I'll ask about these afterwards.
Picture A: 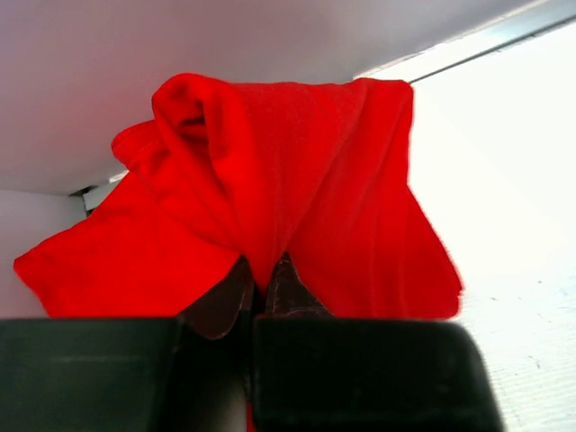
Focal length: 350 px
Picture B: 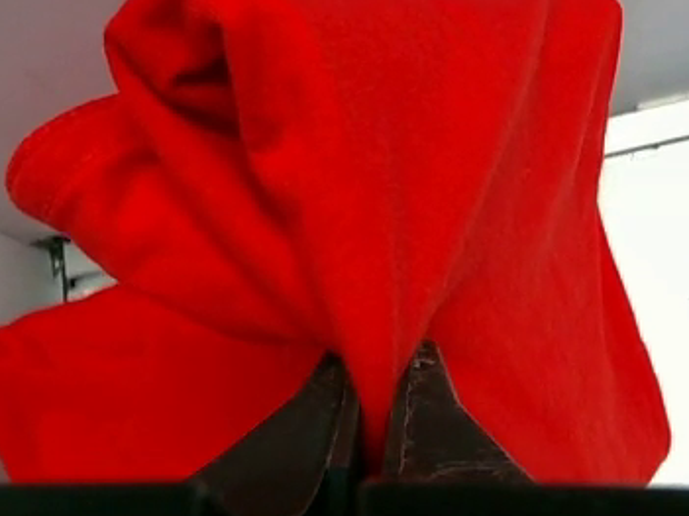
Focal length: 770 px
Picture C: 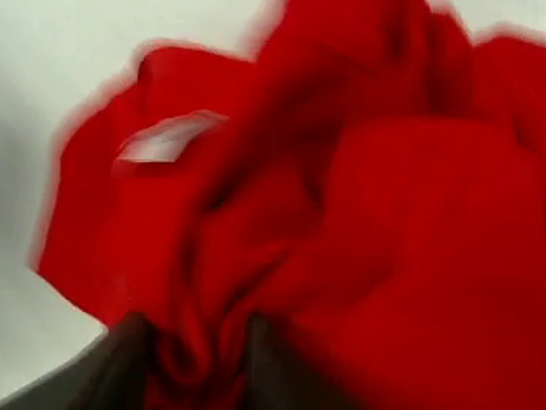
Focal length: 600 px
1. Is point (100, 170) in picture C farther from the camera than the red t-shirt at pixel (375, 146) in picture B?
Yes.
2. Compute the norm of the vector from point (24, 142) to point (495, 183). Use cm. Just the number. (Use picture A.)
40.1
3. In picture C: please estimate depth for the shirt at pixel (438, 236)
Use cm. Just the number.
14.9
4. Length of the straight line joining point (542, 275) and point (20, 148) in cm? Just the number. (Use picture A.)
45.2
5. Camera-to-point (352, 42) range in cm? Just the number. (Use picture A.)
29.0
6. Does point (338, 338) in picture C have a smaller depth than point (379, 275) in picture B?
No.
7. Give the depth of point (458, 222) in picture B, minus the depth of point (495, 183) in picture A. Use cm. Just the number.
-17.4
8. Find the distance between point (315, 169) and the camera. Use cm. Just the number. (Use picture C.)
16.4
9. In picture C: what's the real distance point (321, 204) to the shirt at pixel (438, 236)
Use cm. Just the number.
3.0
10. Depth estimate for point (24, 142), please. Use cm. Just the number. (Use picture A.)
29.4
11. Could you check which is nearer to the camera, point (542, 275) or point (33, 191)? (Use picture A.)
point (542, 275)
